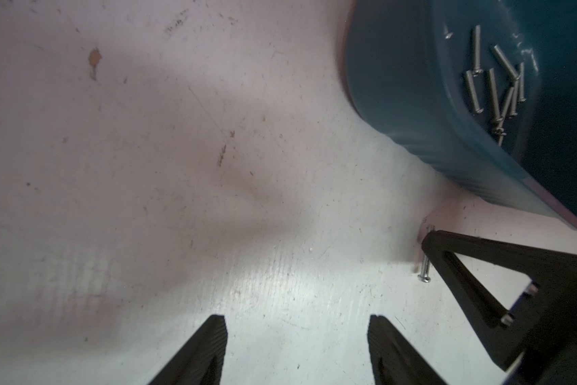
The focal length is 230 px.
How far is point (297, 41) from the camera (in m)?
0.120
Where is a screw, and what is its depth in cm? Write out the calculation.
Pixel: (478, 109)
Edge pixels: (466, 71), (479, 113)
Size in pixels = sqrt((479 - 466)**2 + (113 - 71)**2) = 44 px
Actual size ~ 3.4 cm
Distance from the camera = focal length * actual size / size in pixels = 230 * 3.4 / 44 = 17.8 cm
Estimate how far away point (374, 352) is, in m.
0.089
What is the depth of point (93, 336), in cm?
9.9
